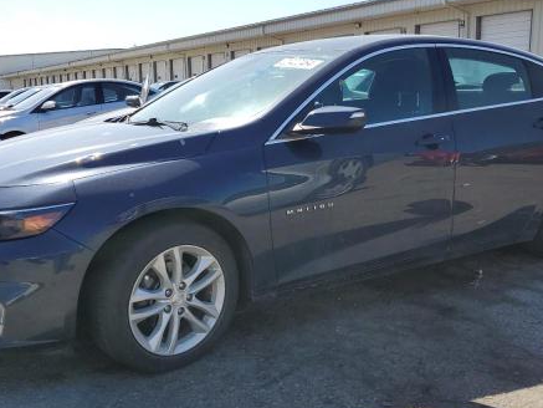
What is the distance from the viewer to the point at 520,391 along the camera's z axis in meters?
2.97

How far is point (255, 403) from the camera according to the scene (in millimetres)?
2880

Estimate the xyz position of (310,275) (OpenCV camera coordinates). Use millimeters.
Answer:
(213, 395, 3549)

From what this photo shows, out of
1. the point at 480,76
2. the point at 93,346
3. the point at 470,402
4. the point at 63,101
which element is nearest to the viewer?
the point at 470,402

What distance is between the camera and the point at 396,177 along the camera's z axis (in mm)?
3763

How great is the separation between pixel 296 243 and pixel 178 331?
77 centimetres

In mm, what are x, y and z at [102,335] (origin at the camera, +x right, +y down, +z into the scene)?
(-790, 613, 2994)

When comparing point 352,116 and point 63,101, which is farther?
point 63,101

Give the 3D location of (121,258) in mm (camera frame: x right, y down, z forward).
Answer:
(-693, 250, 2971)

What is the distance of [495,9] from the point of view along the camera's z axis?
65.8 ft

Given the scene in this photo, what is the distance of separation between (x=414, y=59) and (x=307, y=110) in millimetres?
957

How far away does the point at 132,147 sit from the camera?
10.4 ft

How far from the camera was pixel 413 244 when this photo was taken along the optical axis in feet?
12.9

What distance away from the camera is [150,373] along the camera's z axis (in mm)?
3143

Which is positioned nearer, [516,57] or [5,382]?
[5,382]

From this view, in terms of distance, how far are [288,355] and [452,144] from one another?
1679 millimetres

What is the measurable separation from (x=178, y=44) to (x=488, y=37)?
2007 centimetres

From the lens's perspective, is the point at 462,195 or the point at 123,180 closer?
the point at 123,180

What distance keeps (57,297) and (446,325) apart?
86.3 inches

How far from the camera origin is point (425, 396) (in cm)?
292

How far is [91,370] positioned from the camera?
10.6ft

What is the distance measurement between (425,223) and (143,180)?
180cm

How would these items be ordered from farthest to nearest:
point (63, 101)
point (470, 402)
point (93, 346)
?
point (63, 101) > point (93, 346) > point (470, 402)
